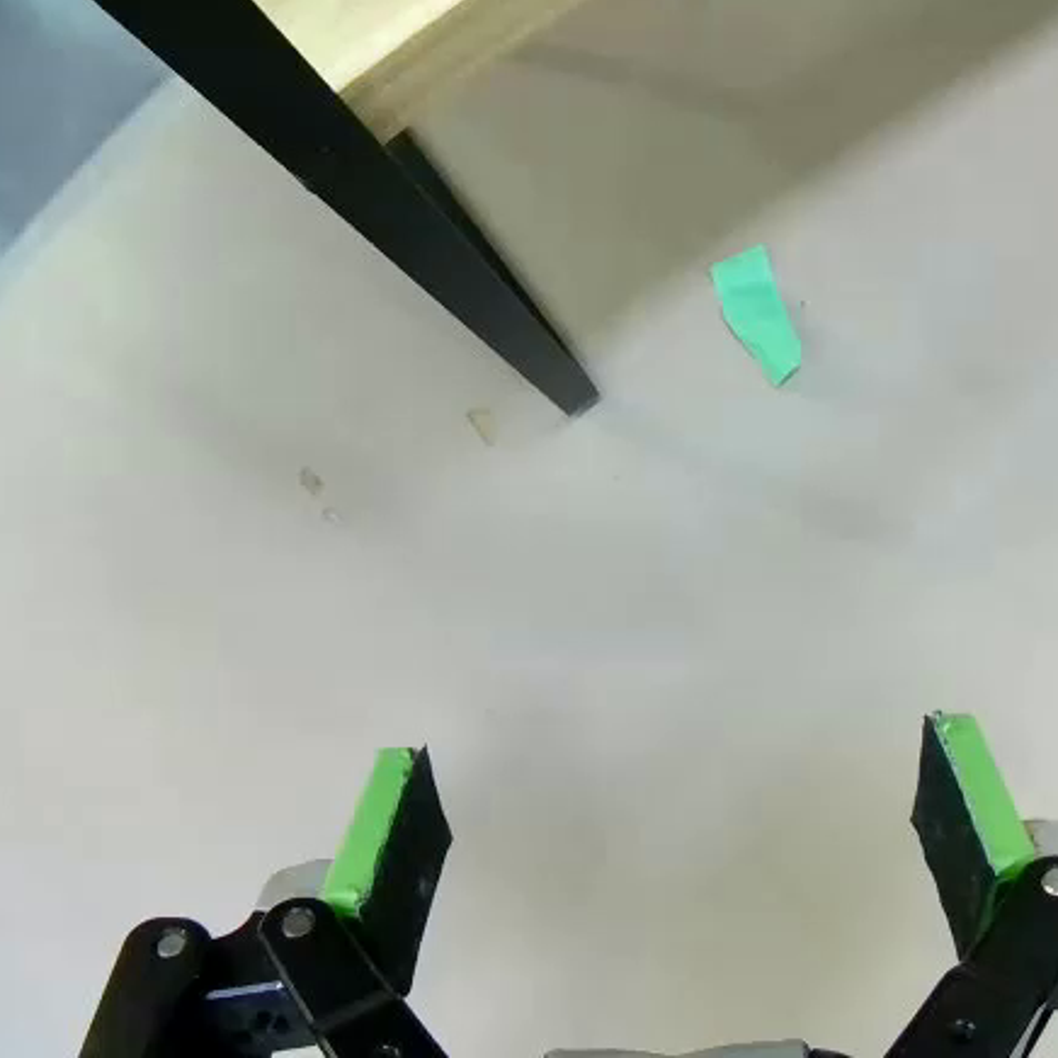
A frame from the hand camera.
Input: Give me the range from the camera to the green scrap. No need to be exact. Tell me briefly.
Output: The estimated depth of the green scrap from the camera is 10 inches.
